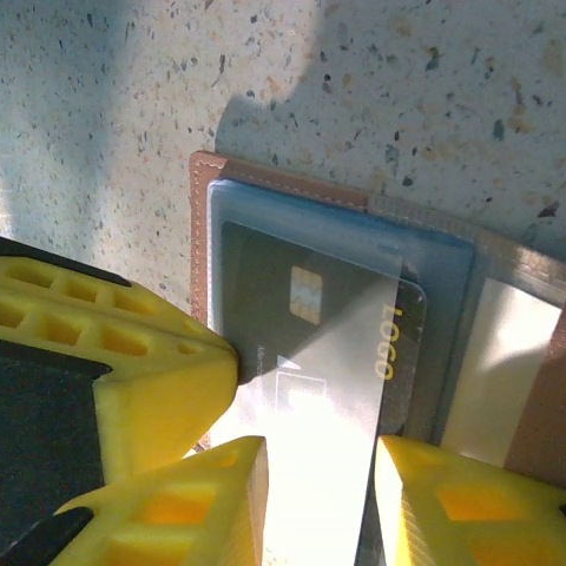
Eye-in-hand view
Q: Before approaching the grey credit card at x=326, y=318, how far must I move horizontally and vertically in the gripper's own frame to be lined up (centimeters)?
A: Right: 0.1 centimeters, up: 2.5 centimeters.
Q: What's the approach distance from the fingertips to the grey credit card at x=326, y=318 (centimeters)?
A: Approximately 1.3 centimeters.
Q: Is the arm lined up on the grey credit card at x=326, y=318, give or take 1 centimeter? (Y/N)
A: N.
